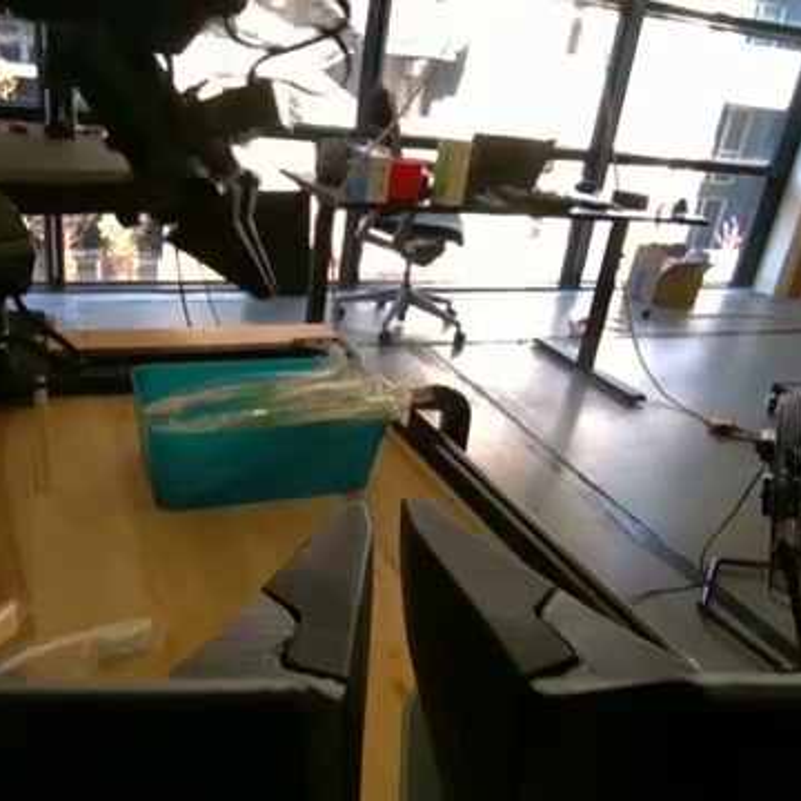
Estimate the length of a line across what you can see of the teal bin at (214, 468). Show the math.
Real size ≈ 17.6 cm
Edges: (144, 439), (386, 422)
Apparent size = √((386 - 144)² + (439 - 422)²) = 243 px
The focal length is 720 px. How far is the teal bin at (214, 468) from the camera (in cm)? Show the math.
Depth = focal length × real size / apparent size = 720 × 17.6 / 243 = 52.1 cm
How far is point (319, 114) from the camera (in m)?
3.55
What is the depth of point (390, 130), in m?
3.12
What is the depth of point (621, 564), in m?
1.98
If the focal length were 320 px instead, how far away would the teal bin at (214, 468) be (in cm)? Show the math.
Depth = focal length × real size / apparent size = 320 × 17.6 / 243 = 23.2 cm
